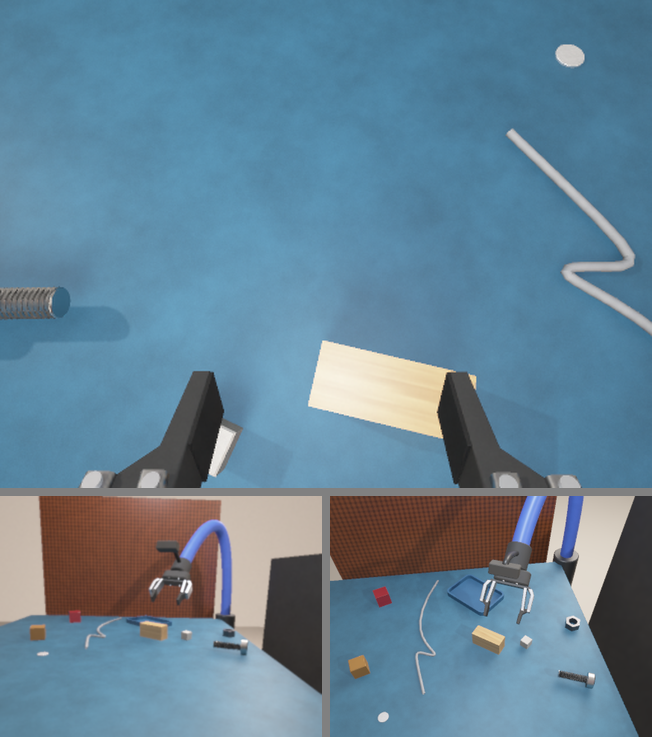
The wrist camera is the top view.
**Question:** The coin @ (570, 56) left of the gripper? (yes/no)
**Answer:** No.

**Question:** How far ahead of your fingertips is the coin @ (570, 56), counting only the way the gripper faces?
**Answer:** 0.289m.

